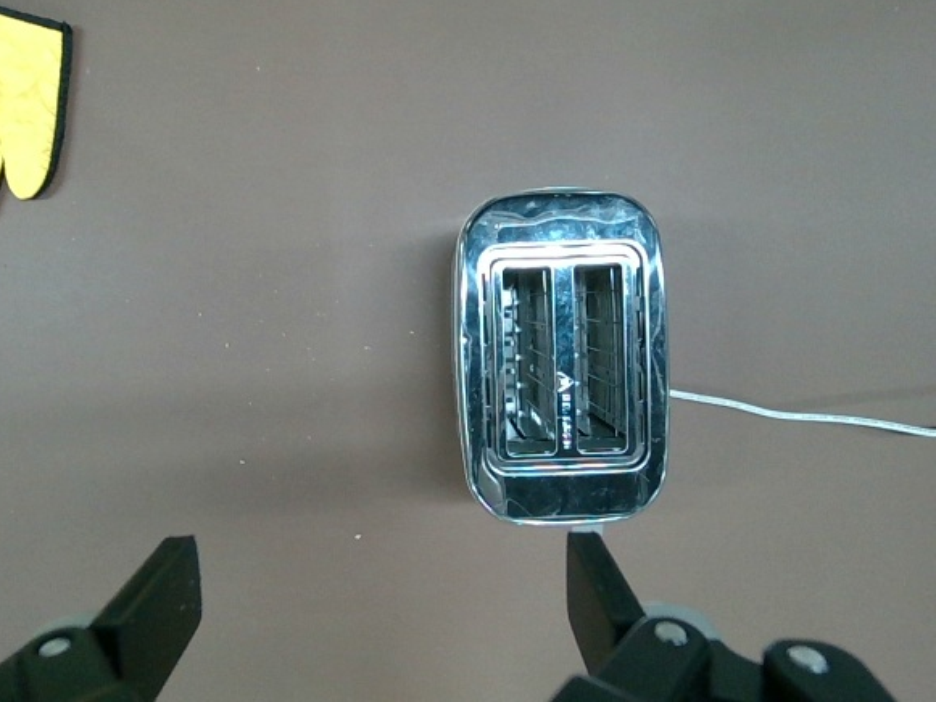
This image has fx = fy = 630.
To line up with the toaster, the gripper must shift right.
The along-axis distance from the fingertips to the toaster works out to 291 millimeters.
